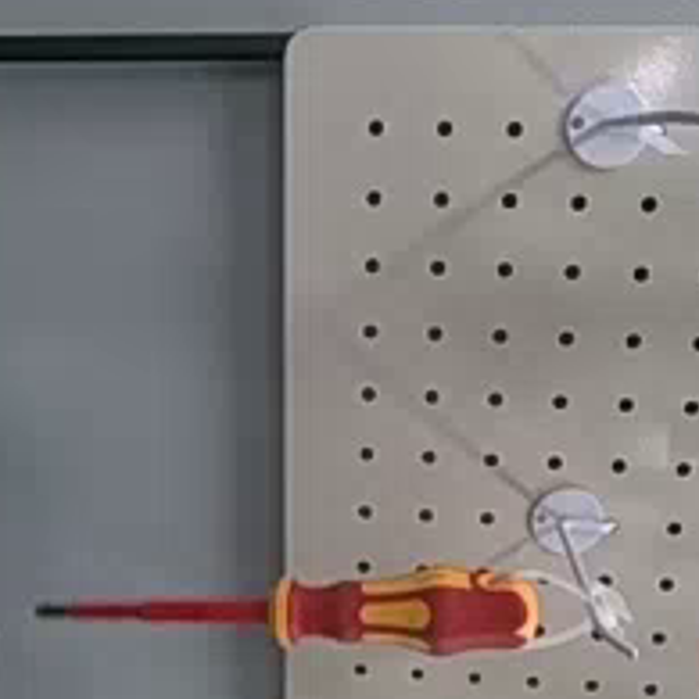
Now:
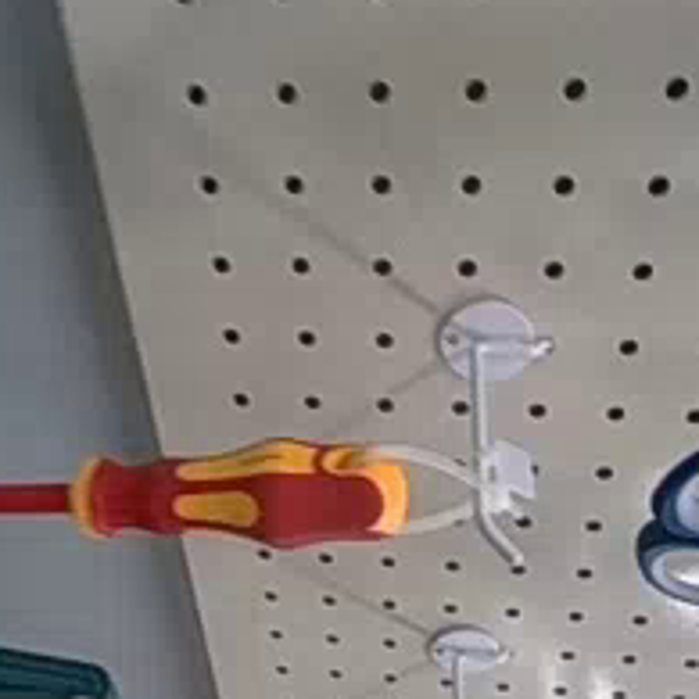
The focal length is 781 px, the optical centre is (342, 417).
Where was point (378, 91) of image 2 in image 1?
[499, 335]
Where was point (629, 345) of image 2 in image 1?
[674, 527]
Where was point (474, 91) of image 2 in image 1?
[565, 338]
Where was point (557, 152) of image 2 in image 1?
[621, 381]
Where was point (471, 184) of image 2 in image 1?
[560, 402]
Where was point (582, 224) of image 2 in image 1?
[639, 432]
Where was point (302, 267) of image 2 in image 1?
[430, 458]
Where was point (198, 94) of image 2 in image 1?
[372, 331]
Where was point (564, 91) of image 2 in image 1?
[626, 342]
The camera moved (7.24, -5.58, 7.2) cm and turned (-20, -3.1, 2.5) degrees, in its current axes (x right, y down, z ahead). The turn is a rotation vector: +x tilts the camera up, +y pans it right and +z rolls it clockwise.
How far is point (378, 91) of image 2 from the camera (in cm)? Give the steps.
In image 1: (499, 335)
Lens distortion: small
Corrected for the turn = (499, 335) rotated by (20, 3.1, -2.5) degrees = (553, 24)
Disparity in x = 553 - 378 = 175 px
Pixels from centre = 553 - 342 = 211 px
Depth = (focal length · move right - pixels from centre · move ahead) / disparity = (781 · 7.24 - 211 · 7.2) / 175 = (5654.44 - 1519.2) / 175 = 4135.24 / 175 = 23.6 cm
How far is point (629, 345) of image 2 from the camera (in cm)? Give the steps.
In image 1: (674, 527)
Lens distortion: small
Corrected for the turn = (674, 527) rotated by (20, 3.1, -2.5) degrees = (730, 234)
Disparity in y = 234 - 345 = -111 px
Pixels from centre = 234 - 417 = -183 px
Depth = (focal length · move down - pixels from centre · move ahead) / disparity = (781 · (-5.58) - (-183) · 7.2) / (-111) = (-4357.98 - (-1317.6)) / (-111) = -3040.38 / (-111) = 27.4 cm
